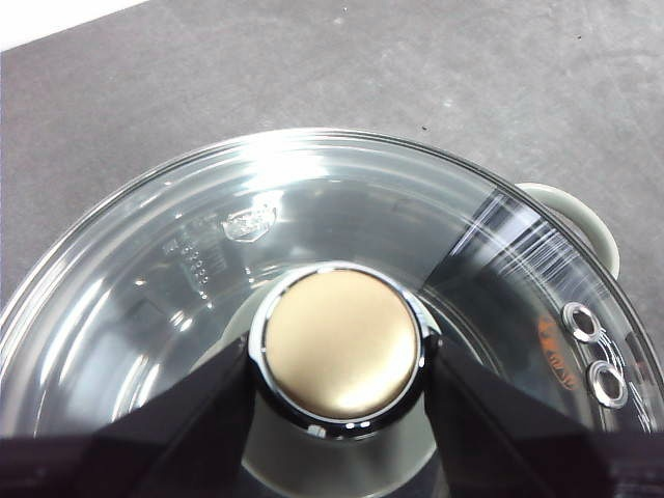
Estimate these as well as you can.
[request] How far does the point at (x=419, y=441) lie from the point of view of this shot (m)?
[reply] 0.12 m
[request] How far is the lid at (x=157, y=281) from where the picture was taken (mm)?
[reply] 178 mm
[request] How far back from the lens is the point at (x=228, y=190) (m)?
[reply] 0.19 m
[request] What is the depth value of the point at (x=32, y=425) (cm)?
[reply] 15 cm
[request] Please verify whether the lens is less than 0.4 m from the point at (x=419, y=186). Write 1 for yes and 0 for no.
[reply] 1
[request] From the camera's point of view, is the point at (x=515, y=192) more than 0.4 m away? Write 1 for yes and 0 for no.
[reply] 0
